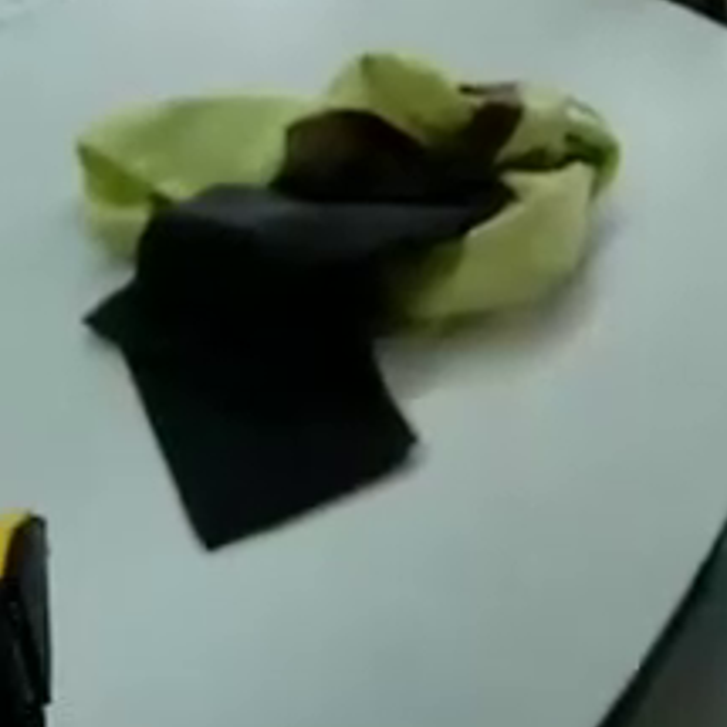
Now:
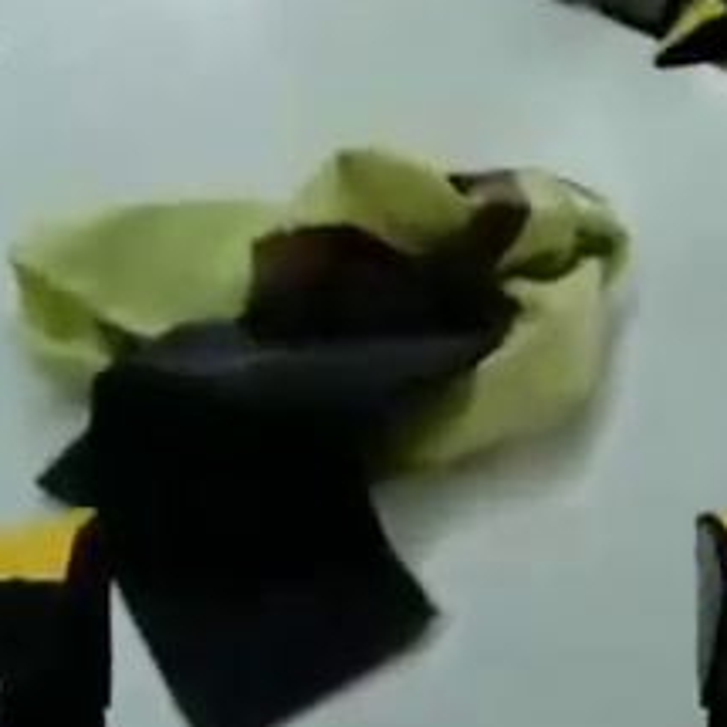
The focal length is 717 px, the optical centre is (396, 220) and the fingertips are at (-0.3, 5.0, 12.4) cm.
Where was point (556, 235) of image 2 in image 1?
[547, 135]
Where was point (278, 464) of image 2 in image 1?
[292, 306]
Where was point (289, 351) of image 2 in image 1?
[304, 205]
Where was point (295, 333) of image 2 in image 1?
[316, 197]
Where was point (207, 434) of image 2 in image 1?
[233, 273]
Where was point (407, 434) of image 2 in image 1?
[401, 289]
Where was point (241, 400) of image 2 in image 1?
[262, 247]
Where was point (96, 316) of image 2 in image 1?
[150, 188]
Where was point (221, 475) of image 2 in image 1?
[242, 312]
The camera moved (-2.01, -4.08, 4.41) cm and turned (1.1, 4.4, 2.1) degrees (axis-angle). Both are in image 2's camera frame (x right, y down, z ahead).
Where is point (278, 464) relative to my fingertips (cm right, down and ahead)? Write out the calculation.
Same point in image 1: (292, 306)
Lens distortion: too large to triangulate
Estimated depth ≈ 22.6 cm
Right of the camera ≈ -3.9 cm
Down from the camera ≈ 8.1 cm
Offset = (right, down, depth) - fingertips = (-3.9, 8.1, 22.6) - (-0.3, 5.0, 12.4) = (-3.6, 3.1, 10.2) cm
Would closing now pinch that exact spot? no
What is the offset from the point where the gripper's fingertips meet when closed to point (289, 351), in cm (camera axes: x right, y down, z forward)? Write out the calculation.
Same point in image 1: (304, 205)
Lens distortion: small
Without the rotation = (304, 205) rotated by (-1.1, -4.4, -2.1) degrees = (247, 223)
Disparity in y = 223 - 351 = -128 px
Pixels from centre = 223 - 220 = 3 px
Depth = (focal length × move down - pixels from centre × move ahead) / disparity = (717 × (-4.08) - 3 × 4.41) / (-128) = (-2925.36 - 13.23) / (-128) = -2938.59 / (-128) = 23.0 cm
Right of the camera = (x - centre x) × depth / focal length = (289 - 396) × 23.0 / 717 = -3.4 cm
Down from the camera = (y - centre y) × depth / focal length = (351 - 220) × 23.0 / 717 = 4.2 cm
Offset = (right, down, depth) - fingertips = (-3.4, 4.2, 23.0) - (-0.3, 5.0, 12.4) = (-3.1, -0.8, 10.6) cm
Would closing now pinch that exact spot? no
